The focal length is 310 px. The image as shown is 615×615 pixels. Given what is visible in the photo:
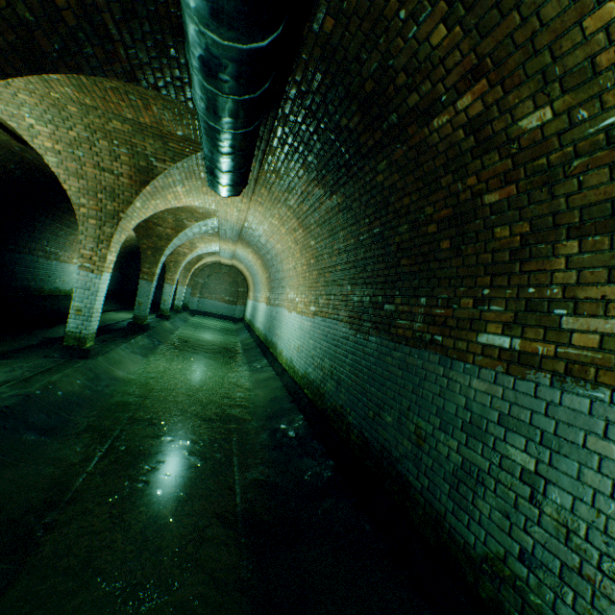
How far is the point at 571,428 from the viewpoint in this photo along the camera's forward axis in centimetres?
179

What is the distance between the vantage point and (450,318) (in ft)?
9.39

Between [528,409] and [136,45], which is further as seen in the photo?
[136,45]

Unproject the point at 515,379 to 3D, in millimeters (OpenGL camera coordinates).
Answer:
(1465, -504, -2166)

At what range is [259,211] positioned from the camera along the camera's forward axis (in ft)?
27.1

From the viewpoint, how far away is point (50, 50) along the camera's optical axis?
2.67m

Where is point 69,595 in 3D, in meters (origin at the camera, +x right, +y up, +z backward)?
(-1.77, -2.15, -2.29)

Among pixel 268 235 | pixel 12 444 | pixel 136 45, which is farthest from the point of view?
pixel 268 235

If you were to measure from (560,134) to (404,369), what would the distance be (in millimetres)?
2383

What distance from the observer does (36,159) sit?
7648 millimetres

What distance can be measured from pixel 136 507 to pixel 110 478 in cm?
67

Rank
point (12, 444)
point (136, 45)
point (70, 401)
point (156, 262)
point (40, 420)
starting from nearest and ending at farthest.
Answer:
1. point (136, 45)
2. point (12, 444)
3. point (40, 420)
4. point (70, 401)
5. point (156, 262)

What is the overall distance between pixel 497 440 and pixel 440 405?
2.00 ft

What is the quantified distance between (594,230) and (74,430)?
5856 millimetres

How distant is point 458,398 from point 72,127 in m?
6.99

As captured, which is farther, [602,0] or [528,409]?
[528,409]

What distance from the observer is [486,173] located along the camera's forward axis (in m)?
2.38

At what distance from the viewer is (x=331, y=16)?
250 centimetres

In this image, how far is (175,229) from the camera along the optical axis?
10773 mm

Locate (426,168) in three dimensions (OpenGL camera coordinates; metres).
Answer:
(1.13, 1.32, -2.93)

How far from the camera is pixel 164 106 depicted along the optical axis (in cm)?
434

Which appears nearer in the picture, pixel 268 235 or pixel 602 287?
pixel 602 287

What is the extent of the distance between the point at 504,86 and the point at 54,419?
240 inches
